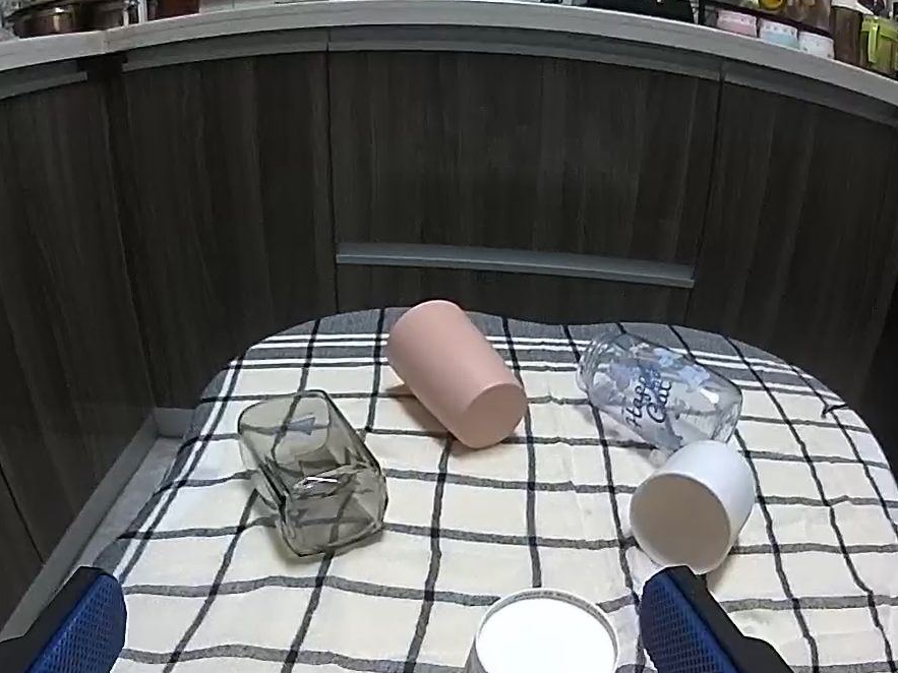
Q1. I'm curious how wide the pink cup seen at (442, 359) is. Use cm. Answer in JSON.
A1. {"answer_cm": 6.5}

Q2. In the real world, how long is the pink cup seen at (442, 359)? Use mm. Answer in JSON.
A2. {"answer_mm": 121}

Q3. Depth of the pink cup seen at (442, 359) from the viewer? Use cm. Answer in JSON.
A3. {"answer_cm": 44.8}

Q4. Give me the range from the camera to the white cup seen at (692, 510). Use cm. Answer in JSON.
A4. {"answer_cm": 32.0}

